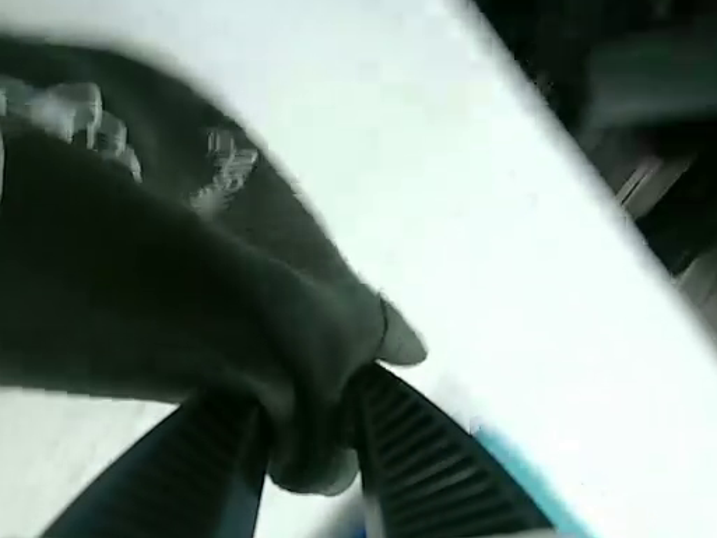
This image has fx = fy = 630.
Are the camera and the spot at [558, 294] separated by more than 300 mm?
yep
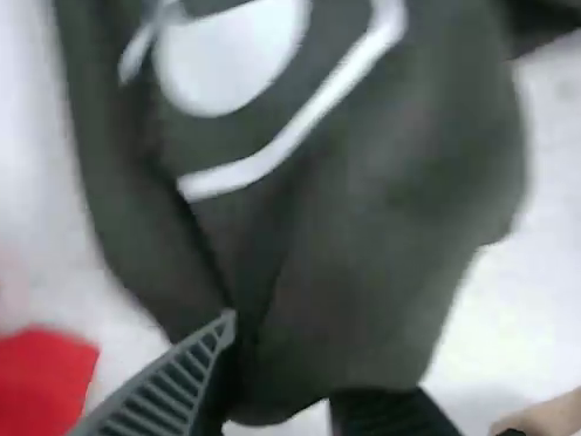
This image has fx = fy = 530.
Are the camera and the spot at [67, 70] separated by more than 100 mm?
yep
